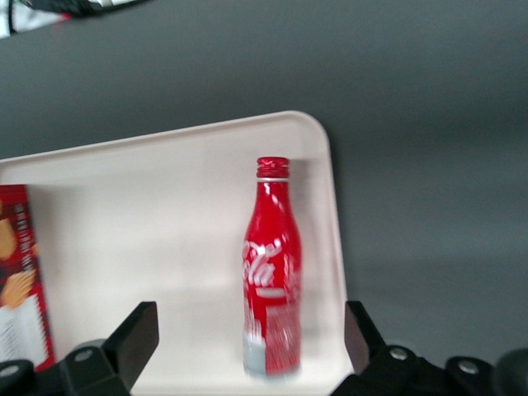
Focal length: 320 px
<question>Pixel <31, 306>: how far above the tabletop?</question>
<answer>It's 1.9 centimeters up.</answer>
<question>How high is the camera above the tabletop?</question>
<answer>It's 31.6 centimeters up.</answer>
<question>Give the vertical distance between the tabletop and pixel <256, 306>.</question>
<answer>Its height is 4.5 centimeters.</answer>
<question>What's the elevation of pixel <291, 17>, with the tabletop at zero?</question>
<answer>Its height is 0.0 centimeters.</answer>
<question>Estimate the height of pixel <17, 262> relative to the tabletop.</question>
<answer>Its height is 2.6 centimeters.</answer>
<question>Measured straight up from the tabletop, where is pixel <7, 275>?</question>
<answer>It's 3.7 centimeters up.</answer>
